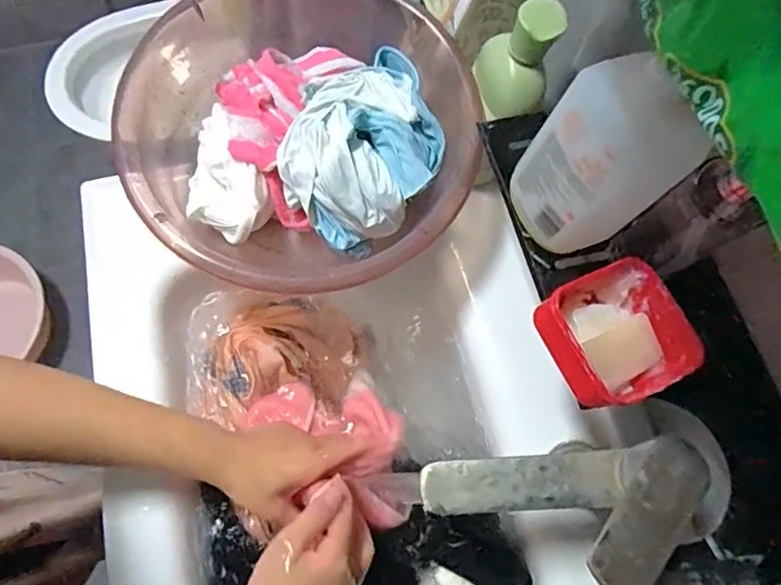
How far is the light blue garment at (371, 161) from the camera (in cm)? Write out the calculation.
Opposite edges: (318, 78), (393, 234)
Actual span ≈ 17.0 cm
Span in pixels = √((393 - 318)² + (234 - 78)²) = 173 px
Focal length ≈ 530 px
Distance from the camera = focal length · actual span / span in pixels = 530 · 17.0 / 173 = 52.1 cm
